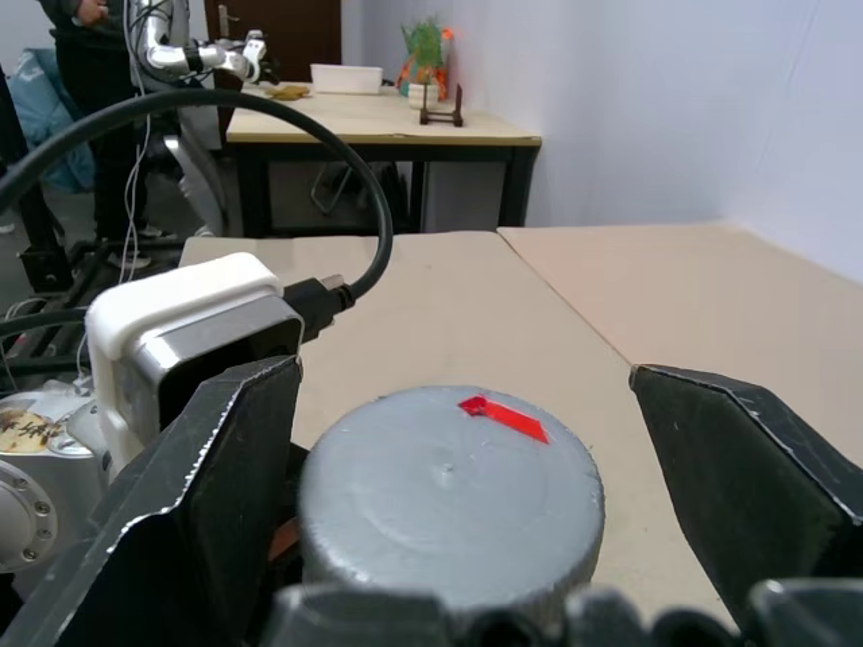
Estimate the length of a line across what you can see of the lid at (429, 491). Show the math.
True span ≈ 4.4 cm
Edge pixels: (304, 468), (603, 524)
Apparent span = sqrt((603 - 304)^2 + (524 - 468)^2) = 304 px
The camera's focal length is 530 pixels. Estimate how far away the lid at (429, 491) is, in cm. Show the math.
Depth = focal length * true span / apparent span = 530 * 4.4 / 304 = 7.7 cm
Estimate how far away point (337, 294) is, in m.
0.167
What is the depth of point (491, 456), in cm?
8.1
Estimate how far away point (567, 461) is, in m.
0.083
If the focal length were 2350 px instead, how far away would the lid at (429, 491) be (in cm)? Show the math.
Depth = focal length * true span / apparent span = 2350 * 4.4 / 304 = 34.0 cm
